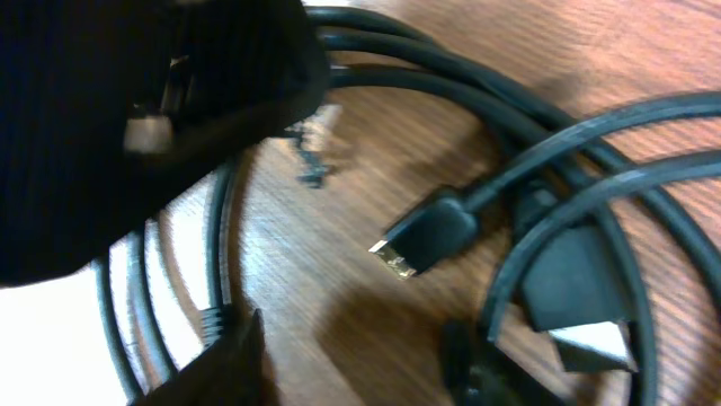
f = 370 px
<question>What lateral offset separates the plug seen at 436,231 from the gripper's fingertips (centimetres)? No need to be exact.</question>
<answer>Right by 2 centimetres.</answer>
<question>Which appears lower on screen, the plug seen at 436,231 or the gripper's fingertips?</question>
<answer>The gripper's fingertips.</answer>
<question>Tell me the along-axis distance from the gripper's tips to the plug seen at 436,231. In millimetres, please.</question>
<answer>9 millimetres.</answer>
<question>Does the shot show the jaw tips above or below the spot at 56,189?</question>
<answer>Below.</answer>
